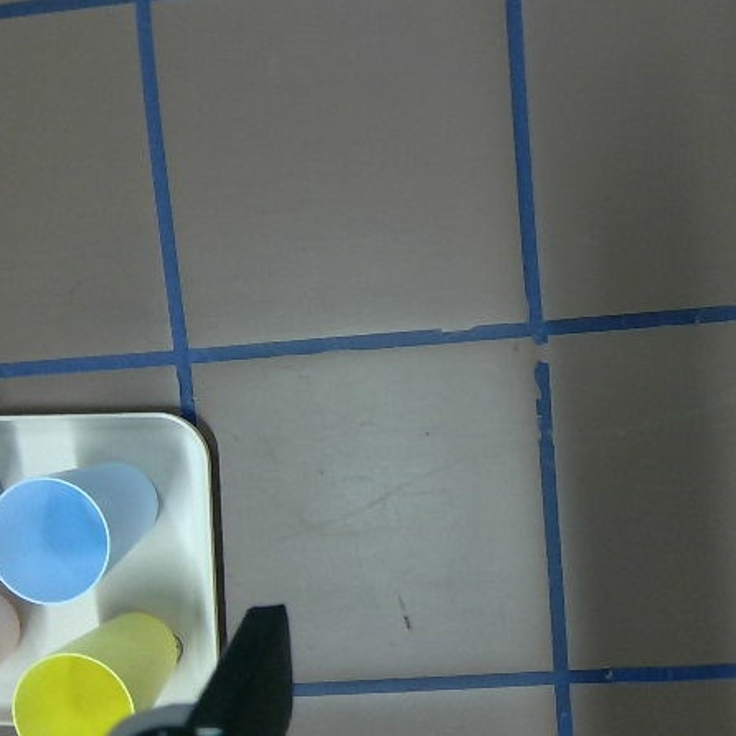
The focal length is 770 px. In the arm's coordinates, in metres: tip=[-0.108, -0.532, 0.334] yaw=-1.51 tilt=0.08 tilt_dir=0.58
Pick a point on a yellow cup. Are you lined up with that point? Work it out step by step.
Yellow cup: at (104, 677)
Going straight down, the gripper lands at: (505, 408)
Offset right in the picture ≈ -0.264 m
Offset up in the picture ≈ -0.170 m
Picture right, in the arm's axes = (cos(yaw), sin(yaw)) = (cos(-1.51), sin(-1.51)) = (0.061, -0.998)
Picture up, in the arm's axes = (-sin(yaw), cos(yaw)) = (0.998, 0.061)
Move = offset right × picture right + offset up × picture up = -0.264 × (0.061, -0.998) + (-0.170) × (0.998, 0.061) = (-0.186, 0.253) m
New position = tip + move = (-0.108, -0.532) + (-0.186, 0.253) = (-0.294, -0.279) m
Length of the move = √((-0.186)² + 0.253²) = 0.314 m
Lined up (within 0.02 m)? 0.314 ≥ 0.02, so no
